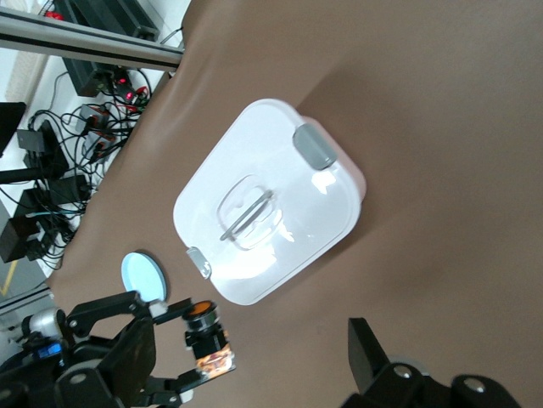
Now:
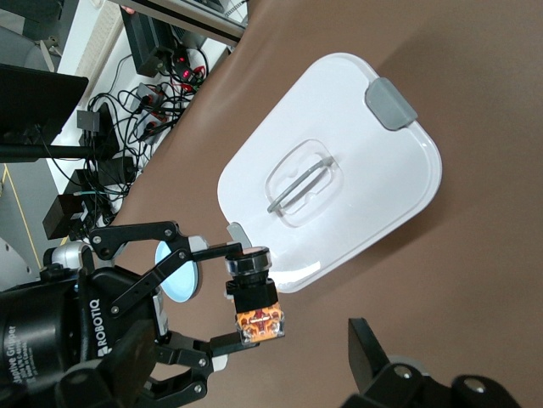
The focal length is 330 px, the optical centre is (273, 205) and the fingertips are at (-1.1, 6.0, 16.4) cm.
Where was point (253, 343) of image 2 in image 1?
[210, 378]
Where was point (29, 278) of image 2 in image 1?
[12, 348]
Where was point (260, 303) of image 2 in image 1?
[213, 349]
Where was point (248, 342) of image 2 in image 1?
[206, 378]
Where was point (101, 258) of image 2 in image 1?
[79, 337]
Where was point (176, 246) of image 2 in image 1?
[139, 314]
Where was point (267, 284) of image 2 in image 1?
[217, 332]
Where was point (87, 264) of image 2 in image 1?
[68, 338]
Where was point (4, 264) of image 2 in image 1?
out of view
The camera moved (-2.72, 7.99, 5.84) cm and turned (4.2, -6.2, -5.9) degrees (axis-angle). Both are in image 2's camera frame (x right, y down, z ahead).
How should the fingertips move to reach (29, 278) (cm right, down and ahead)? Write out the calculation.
Same point in image 1: (12, 348)
Lens distortion: small
Corrected for the turn = (12, 348) rotated by (-4.2, 6.2, 5.9) degrees = (45, 340)
Shift in y = 340 - 278 = 62 px
Pixels from centre = 340 - 205 = 135 px
Depth = (focal length · move down - pixels from centre · move ahead) / shift = (330 · 7.99 - 135 · 5.84) / 62 = (2636.7 - 788.4) / 62 = 1848.3 / 62 = 29.8 cm
Right of the camera ≈ -22.4 cm
Down from the camera ≈ 6.7 cm
From the fingertips = (right, down, depth) - fingertips = (-22.4, 6.7, 29.8) - (-1.1, 6.0, 16.4) = (-21.3, 0.7, 13.4) cm
Between the fingers? no
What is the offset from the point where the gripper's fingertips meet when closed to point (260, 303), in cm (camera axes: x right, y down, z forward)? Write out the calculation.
Same point in image 1: (213, 349)
Lens distortion: small
Corrected for the turn = (213, 349) rotated by (-4.2, 6.2, 5.9) degrees = (232, 371)
Shift in y = 371 - 303 = 68 px
Pixels from centre = 371 - 205 = 166 px
Depth = (focal length · move down - pixels from centre · move ahead) / shift = (330 · 7.99 - 166 · 5.84) / 68 = (2636.7 - 969.44) / 68 = 1667.26 / 68 = 24.5 cm
Right of the camera = (x - centre x) · depth / focal length = (260 - 273) · 24.5 / 330 = -1.0 cm
Down from the camera = (y - centre y) · depth / focal length = (303 - 205) · 24.5 / 330 = 7.3 cm
From the fingertips = (right, down, depth) - fingertips = (-1.0, 7.3, 24.5) - (-1.1, 6.0, 16.4) = (0.1, 1.3, 8.1) cm
Between the fingers? no
